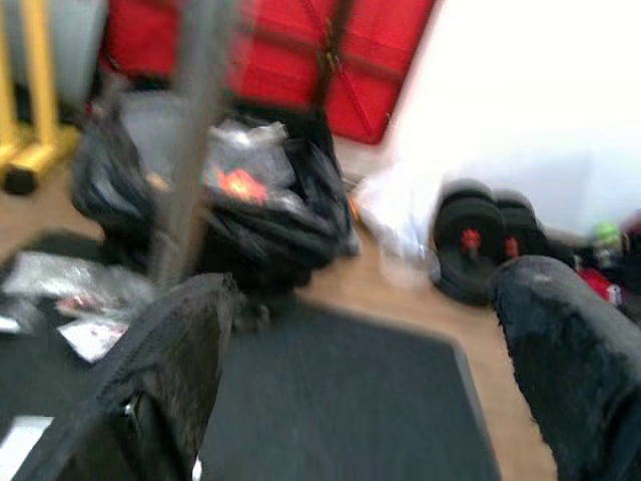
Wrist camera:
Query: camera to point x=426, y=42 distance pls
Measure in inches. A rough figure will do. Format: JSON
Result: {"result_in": 46}
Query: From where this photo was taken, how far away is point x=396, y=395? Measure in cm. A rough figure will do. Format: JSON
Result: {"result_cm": 72}
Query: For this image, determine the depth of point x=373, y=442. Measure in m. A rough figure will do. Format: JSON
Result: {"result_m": 0.63}
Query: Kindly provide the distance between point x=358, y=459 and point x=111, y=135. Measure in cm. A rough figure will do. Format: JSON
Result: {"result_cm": 64}
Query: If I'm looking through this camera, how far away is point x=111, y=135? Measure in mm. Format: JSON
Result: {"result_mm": 676}
